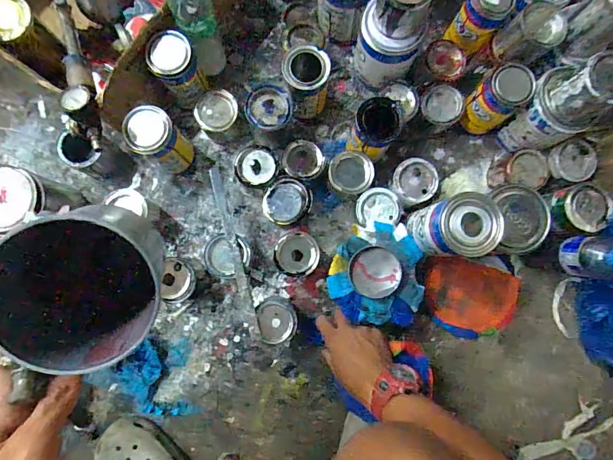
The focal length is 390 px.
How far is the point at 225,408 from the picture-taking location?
0.67m

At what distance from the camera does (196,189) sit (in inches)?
27.32

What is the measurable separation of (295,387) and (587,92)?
632mm

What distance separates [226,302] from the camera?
0.68 meters

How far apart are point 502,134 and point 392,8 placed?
0.32 m

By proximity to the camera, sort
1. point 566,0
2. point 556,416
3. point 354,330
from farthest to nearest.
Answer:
point 556,416 → point 566,0 → point 354,330

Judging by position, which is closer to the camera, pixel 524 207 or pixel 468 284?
pixel 524 207

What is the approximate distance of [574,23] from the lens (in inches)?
22.09

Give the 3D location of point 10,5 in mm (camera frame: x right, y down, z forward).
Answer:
(-427, -324, 557)

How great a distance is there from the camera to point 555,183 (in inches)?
25.12

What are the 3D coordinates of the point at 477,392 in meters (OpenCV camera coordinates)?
(0.310, 0.293, 0.699)

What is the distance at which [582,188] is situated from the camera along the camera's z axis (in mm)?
602

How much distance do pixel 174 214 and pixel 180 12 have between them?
317 millimetres

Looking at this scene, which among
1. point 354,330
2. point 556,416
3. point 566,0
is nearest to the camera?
point 354,330

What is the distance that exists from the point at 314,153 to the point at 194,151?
22.9 cm

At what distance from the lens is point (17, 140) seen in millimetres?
691

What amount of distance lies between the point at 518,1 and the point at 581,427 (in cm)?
71.2

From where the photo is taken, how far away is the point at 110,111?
64.1 cm

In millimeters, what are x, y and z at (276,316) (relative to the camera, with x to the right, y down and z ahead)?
(-48, 137, 615)

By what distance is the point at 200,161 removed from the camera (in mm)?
699

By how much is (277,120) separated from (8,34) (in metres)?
0.41

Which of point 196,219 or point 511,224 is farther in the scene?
point 196,219
